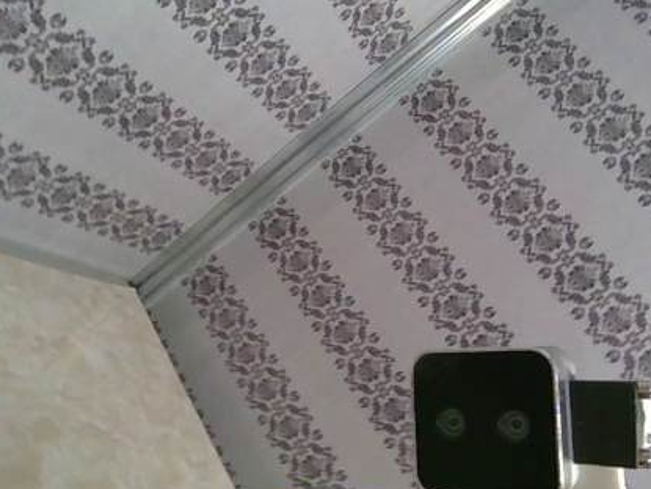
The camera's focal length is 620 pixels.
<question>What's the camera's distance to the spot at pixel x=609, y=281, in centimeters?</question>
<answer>About 69.5 centimeters</answer>
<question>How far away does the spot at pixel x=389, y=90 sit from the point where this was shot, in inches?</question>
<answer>About 33.1 inches</answer>
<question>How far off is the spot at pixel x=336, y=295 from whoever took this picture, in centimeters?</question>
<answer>About 81.5 centimeters</answer>
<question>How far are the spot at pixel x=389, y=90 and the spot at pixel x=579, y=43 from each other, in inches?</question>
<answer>About 9.4 inches</answer>
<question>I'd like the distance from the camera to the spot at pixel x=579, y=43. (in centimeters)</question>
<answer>About 77.6 centimeters</answer>
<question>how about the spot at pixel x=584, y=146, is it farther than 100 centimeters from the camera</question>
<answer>No</answer>
